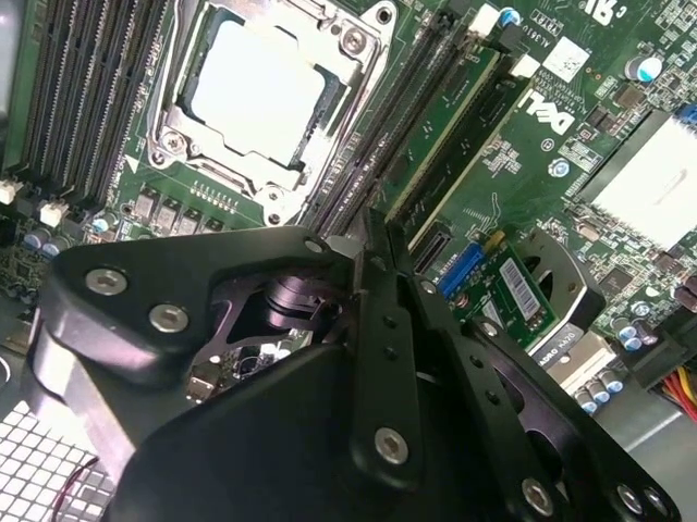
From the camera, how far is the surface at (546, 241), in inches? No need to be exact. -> Roughly 6 inches from the viewpoint.
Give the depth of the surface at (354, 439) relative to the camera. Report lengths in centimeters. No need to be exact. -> Close to 6 centimeters.
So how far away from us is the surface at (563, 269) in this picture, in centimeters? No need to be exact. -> Looks like 14 centimeters.
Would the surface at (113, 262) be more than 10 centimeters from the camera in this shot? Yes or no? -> No
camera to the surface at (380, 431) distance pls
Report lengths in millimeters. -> 68 millimeters.
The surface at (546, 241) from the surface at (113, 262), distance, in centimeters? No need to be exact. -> The distance is about 14 centimeters.
